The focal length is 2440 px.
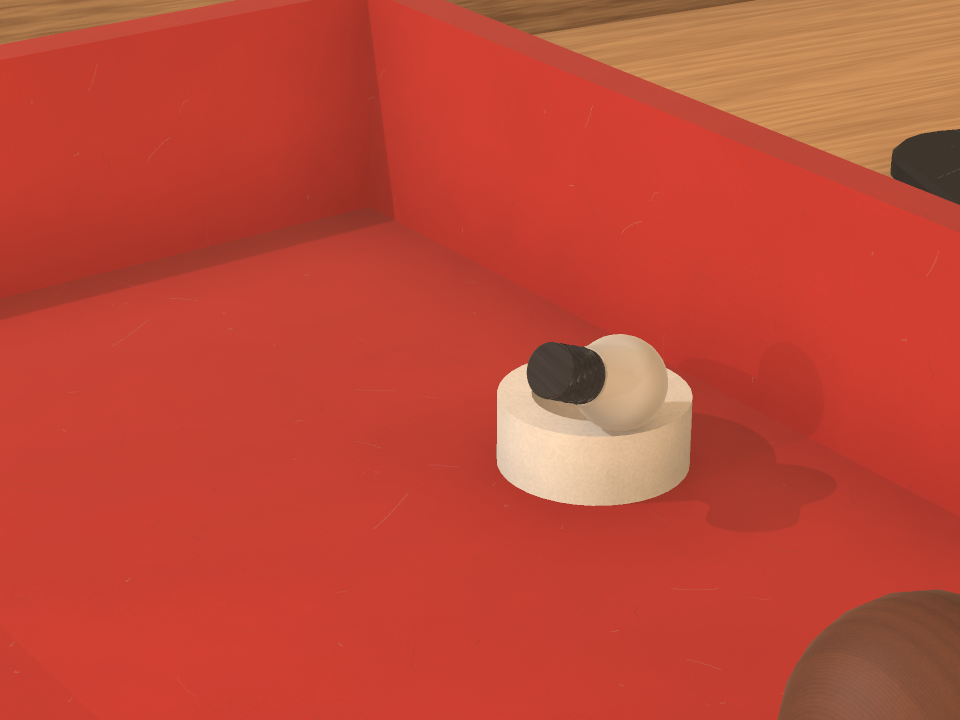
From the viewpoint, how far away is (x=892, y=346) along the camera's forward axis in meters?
0.60

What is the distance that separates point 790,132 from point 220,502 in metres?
0.34

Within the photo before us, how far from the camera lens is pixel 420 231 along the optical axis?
0.77m

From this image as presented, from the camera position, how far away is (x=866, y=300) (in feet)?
1.99

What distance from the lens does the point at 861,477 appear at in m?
0.62

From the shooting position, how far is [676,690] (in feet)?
1.73

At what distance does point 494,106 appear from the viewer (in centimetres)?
71.9

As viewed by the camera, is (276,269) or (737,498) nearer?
(737,498)

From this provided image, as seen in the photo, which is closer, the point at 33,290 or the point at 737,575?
the point at 737,575

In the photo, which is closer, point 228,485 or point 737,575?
point 737,575

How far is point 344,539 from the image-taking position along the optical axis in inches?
23.11

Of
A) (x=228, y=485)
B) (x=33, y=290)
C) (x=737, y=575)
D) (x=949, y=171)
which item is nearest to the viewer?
(x=737, y=575)

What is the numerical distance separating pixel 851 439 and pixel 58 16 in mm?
379

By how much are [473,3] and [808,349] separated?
1.192 feet

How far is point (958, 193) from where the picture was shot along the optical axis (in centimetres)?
78.4

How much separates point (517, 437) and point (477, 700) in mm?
100

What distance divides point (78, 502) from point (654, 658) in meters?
0.15

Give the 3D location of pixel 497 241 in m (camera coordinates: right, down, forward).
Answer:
(0.005, -0.036, 0.735)

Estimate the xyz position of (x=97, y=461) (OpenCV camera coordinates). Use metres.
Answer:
(-0.098, 0.026, 0.624)

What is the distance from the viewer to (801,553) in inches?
22.90

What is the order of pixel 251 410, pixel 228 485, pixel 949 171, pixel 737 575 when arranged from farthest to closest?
pixel 949 171 > pixel 251 410 > pixel 228 485 > pixel 737 575

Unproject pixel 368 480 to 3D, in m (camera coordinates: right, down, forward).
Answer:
(-0.028, 0.030, 0.615)
